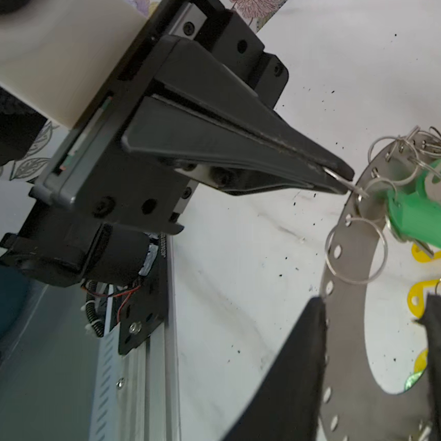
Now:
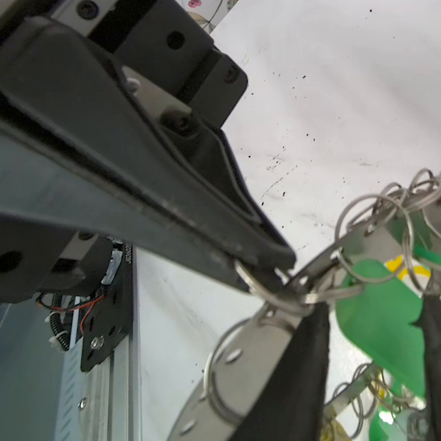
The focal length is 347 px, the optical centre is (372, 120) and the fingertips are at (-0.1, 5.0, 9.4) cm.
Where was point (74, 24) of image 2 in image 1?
[187, 38]
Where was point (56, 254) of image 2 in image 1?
[173, 206]
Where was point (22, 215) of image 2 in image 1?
[188, 154]
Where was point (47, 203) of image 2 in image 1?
[203, 145]
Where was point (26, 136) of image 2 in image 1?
[183, 107]
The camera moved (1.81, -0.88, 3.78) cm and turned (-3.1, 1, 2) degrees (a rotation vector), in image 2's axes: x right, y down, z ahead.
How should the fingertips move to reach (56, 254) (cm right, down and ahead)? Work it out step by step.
Same point in image 1: (173, 206)
Lens distortion: small
Corrected for the turn = (173, 206) rotated by (3.1, -1, -2) degrees = (170, 194)
Parallax in x = 170 − 56 = 114 px
Pixels from centre = 170 − 372 = -202 px
Depth = (focal length × move right − pixels from centre × move ahead) ÷ parallax = (347 × 1.81 − (-202) × 3.78) ÷ 114 = (628.07 − (-763.56)) ÷ 114 = 1391.63 ÷ 114 = 12.2 cm
Right of the camera ≈ -11.1 cm
Down from the camera ≈ 4.4 cm
From the fingertips = (right, down, depth) − fingertips = (-11.1, 4.4, 12.2) − (-0.1, 5.0, 9.4) = (-11.0, -0.6, 2.8) cm
Is that point where the fingertips would close? no
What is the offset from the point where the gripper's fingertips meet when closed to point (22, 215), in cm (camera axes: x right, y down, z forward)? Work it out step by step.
Same point in image 1: (188, 154)
Lens distortion: small
Corrected for the turn = (188, 154) rotated by (3.1, -1, -2) degrees = (182, 142)
Parallax in x = 182 − 22 = 160 px
Pixels from centre = 182 − 372 = -190 px
Depth = (focal length × move right − pixels from centre × move ahead) ÷ parallax = (347 × 1.81 − (-190) × 3.78) ÷ 160 = (628.07 − (-718.2)) ÷ 160 = 1346.27 ÷ 160 = 8.4 cm
Right of the camera = (x − centre x) × depth ÷ focal length = (22 − 372) × 8.4 ÷ 347 = -8.5 cm
Down from the camera = (y − centre y) × depth ÷ focal length = (215 − 120) × 8.4 ÷ 347 = 2.3 cm
From the fingertips = (right, down, depth) − fingertips = (-8.5, 2.3, 8.4) − (-0.1, 5.0, 9.4) = (-8.4, -2.7, -1.0) cm
Is that point where the fingertips would close? no
